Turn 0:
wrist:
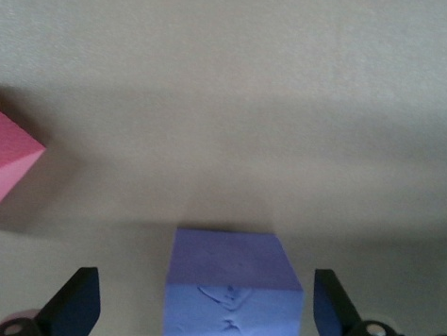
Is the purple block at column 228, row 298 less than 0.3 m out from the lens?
yep

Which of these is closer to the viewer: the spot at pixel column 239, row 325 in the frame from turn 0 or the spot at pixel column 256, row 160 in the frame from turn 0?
the spot at pixel column 239, row 325 in the frame from turn 0

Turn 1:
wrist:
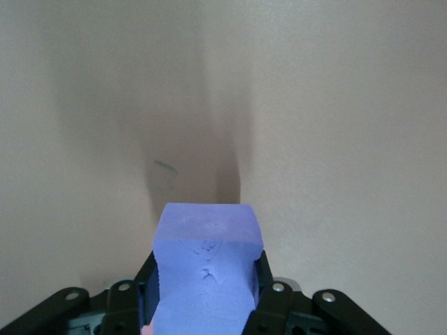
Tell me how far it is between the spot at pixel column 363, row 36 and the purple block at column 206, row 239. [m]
0.176 m

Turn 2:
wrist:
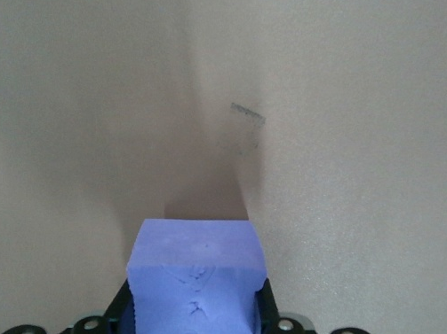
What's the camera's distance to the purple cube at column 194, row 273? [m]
0.135 m

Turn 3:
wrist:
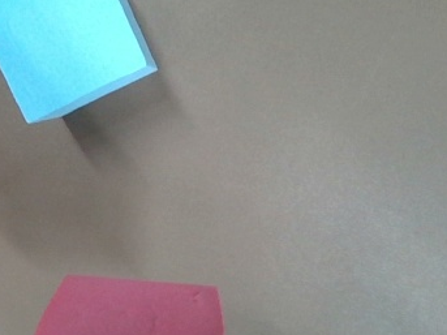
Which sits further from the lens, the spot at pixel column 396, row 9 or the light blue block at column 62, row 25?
the spot at pixel column 396, row 9

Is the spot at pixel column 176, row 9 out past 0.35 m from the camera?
nope

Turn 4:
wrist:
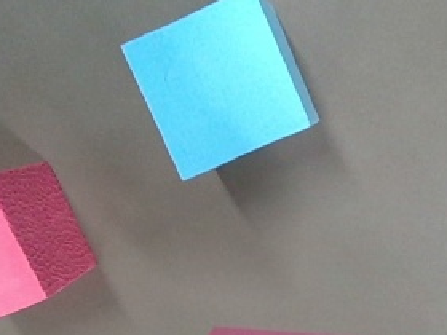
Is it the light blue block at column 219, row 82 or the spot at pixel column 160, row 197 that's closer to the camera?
the light blue block at column 219, row 82

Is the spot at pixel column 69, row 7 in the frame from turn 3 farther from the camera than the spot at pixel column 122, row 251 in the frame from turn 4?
nope

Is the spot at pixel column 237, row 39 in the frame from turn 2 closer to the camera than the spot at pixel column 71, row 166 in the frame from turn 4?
yep

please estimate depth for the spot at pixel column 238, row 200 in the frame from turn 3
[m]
0.289 m

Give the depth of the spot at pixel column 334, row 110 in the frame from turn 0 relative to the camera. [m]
0.200 m

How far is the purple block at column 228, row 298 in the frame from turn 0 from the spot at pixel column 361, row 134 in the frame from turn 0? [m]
0.116 m

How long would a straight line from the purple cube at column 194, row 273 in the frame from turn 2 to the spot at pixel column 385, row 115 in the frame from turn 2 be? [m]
0.127 m

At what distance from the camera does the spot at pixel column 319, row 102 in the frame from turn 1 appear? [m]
0.201 m

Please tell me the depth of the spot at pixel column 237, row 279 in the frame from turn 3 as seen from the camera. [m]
0.297 m

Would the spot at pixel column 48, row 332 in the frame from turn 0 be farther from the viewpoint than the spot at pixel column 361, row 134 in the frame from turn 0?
nope

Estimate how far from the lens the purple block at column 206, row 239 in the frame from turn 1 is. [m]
0.138 m

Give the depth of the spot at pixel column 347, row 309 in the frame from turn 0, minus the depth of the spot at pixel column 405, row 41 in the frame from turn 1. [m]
-0.071 m

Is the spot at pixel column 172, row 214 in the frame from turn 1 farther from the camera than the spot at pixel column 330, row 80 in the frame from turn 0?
nope

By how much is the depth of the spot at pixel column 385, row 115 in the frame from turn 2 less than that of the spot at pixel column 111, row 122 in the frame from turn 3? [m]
0.096 m

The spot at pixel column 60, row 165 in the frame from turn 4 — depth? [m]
0.342 m

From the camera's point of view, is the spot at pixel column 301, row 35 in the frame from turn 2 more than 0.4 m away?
nope

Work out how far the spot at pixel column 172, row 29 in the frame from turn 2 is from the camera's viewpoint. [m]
0.176 m

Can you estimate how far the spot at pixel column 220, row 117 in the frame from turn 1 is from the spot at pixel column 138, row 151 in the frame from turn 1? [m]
0.069 m

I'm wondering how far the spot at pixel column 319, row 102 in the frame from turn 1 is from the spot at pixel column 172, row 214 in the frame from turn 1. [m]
0.132 m

